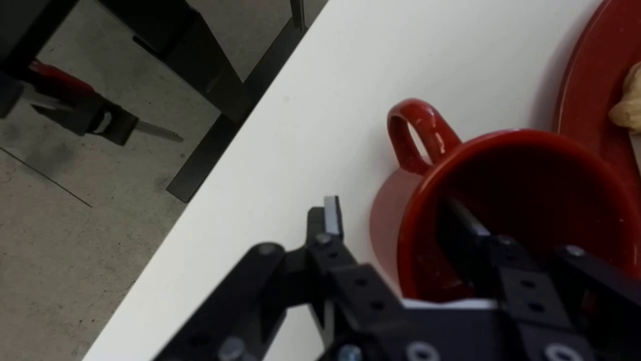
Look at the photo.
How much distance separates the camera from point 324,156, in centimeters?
20.9
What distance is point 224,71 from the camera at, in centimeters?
66.5
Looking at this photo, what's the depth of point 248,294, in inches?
3.8
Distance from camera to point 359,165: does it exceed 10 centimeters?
Yes.
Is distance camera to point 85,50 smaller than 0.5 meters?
No.
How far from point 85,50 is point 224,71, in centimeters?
70.0
